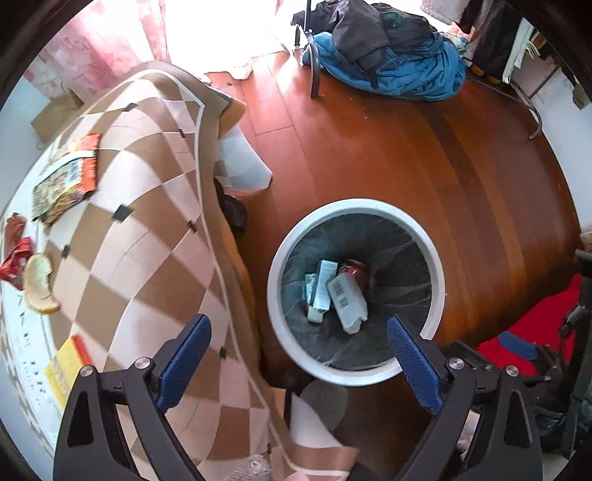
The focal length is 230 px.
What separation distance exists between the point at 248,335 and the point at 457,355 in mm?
223

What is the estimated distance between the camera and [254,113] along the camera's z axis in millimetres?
638

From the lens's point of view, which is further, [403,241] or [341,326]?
[341,326]

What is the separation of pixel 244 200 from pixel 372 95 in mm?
594

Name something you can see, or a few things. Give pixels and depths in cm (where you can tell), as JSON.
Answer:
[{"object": "white round bin", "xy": [276, 285], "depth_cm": 28.1}, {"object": "snack bag", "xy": [65, 181]}, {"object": "red wrapper", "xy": [357, 268], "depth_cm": 47.4}, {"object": "checkered tablecloth", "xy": [148, 222], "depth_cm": 13.5}, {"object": "yellow packet", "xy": [65, 365]}]

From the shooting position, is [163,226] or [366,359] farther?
[366,359]

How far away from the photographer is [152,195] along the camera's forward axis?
0.14 m

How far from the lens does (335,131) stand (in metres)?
0.62

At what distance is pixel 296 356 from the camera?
26.7cm

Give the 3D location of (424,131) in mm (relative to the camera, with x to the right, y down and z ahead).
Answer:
(441, -417, 626)

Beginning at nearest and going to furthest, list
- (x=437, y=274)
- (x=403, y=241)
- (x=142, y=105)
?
(x=142, y=105), (x=437, y=274), (x=403, y=241)

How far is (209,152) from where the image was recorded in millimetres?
278

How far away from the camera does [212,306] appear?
189mm

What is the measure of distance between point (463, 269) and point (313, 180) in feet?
1.70

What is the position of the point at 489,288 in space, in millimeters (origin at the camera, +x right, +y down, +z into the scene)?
(625, 122, 541)

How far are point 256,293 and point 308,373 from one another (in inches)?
9.56

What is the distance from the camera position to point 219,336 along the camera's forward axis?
18.5cm

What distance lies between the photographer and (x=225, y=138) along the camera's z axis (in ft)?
1.22
